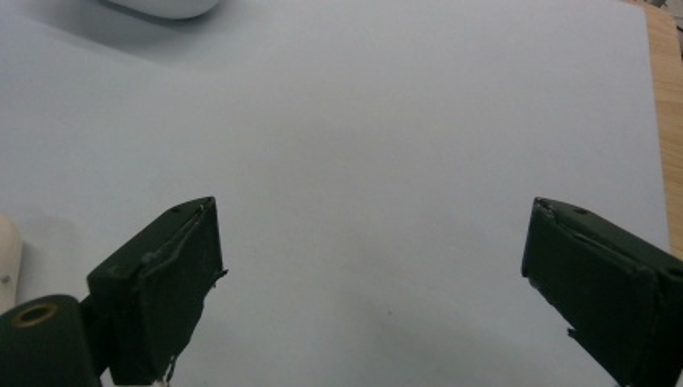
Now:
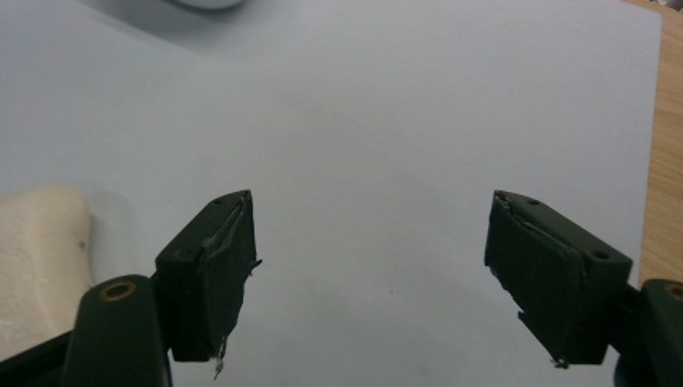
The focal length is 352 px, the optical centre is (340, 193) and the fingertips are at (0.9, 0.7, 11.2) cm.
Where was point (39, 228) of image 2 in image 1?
out of view
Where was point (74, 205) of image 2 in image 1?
[2, 233]
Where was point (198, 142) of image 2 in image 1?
[160, 157]
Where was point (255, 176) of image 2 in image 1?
[225, 190]
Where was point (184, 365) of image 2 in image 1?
out of view
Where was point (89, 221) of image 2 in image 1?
[20, 251]
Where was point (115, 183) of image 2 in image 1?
[58, 206]
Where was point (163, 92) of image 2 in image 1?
[122, 106]
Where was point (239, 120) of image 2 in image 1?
[207, 131]
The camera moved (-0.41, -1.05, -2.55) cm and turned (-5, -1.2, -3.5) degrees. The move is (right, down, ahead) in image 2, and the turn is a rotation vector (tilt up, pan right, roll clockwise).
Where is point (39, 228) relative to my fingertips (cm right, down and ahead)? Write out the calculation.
Match in image 1: out of view, so can't triangulate
Estimated depth ≈ 15.6 cm
Right of the camera ≈ -13.5 cm
Down from the camera ≈ 1.6 cm
From the fingertips = (right, down, depth) - fingertips = (-13.5, 1.6, 15.6) - (0.9, 0.7, 11.2) = (-14.4, 0.9, 4.4) cm
Is that point where the fingertips would close? no
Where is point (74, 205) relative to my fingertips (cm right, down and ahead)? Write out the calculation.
Match in image 1: (2, 233)
Lens distortion: small
With the camera's turn undone = (2, 233) rotated by (5, 1.2, 3.5) degrees = (16, 182)
Parallax in x = 16 - 74 = -58 px
Pixels from centre = 16 - 340 = -324 px
Depth = (focal length × move right - pixels from centre × move ahead) / parallax = (352 × (-0.41) - (-324) × (-2.55)) / (-58) = (-144.32 - 826.2) / (-58) = -970.52 / (-58) = 16.7 cm
Right of the camera ≈ -12.8 cm
Down from the camera ≈ 0.6 cm
From the fingertips = (right, down, depth) - fingertips = (-12.8, 0.6, 16.7) - (0.9, 0.7, 11.2) = (-13.7, -0.1, 5.5) cm
Is that point where the fingertips would close? no
